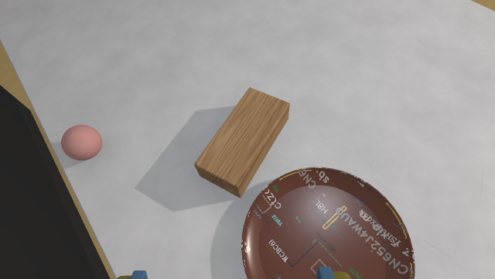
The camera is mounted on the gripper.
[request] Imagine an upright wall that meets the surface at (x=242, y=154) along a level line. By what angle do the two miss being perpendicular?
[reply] Approximately 0 deg
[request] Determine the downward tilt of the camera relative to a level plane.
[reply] Approximately 59 deg
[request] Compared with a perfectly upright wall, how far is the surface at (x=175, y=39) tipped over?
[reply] Approximately 90 deg
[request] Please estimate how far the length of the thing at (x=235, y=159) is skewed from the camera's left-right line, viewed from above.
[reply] Approximately 60 deg
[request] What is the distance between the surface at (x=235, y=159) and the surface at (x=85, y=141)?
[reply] Approximately 17.5 centimetres
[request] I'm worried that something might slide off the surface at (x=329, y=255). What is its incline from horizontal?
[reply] Approximately 0 deg
